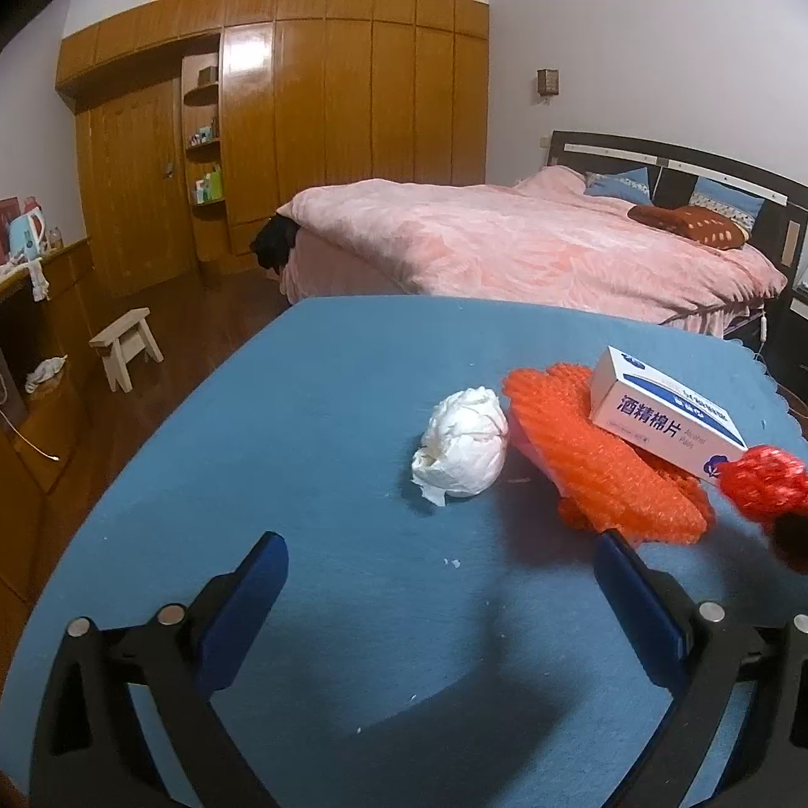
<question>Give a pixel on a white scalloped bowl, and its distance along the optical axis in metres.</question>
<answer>I can't find the white scalloped bowl in this picture.</answer>
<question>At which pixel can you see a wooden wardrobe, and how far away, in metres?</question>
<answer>column 316, row 123, 2.05 m</answer>
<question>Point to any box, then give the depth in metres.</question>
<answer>column 664, row 410, 0.18 m</answer>
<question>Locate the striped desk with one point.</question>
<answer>I'd need a view that shows the striped desk, and this one doesn't.</answer>
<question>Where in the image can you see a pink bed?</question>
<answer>column 533, row 248</answer>
